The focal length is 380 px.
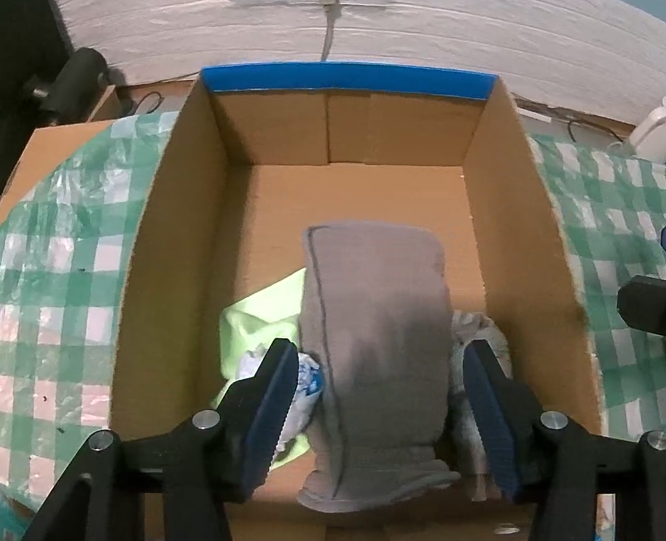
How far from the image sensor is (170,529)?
5.0cm

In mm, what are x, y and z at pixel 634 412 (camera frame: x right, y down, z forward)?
(257, 132, 234)

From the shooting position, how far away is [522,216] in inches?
8.57

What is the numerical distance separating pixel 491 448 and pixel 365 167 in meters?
0.290

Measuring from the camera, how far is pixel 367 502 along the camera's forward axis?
0.548ft

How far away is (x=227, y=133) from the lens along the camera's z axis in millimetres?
301

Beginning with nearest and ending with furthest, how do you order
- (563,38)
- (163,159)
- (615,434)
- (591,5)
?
1. (163,159)
2. (615,434)
3. (591,5)
4. (563,38)

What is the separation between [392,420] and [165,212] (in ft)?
0.586

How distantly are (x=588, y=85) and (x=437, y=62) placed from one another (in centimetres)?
43.7

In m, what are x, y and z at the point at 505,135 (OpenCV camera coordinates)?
(0.120, -0.095, 0.233)

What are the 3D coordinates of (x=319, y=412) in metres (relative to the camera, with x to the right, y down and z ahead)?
(-0.009, 0.082, 0.206)

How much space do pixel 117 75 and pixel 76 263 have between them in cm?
83.7

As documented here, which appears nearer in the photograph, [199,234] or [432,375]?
[432,375]

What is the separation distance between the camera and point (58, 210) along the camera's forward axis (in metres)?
0.304

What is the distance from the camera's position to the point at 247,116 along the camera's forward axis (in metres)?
0.285

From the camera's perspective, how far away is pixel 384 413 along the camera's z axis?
7.85 inches

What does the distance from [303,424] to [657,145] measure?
1052 millimetres

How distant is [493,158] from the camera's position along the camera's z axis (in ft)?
0.840

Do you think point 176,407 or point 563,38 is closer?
point 176,407

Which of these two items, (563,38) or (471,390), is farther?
(563,38)

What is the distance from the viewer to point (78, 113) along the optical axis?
2.275ft

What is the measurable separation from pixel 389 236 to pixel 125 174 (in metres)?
0.270

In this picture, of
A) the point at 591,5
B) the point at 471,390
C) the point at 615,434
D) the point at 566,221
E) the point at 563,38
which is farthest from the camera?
the point at 563,38
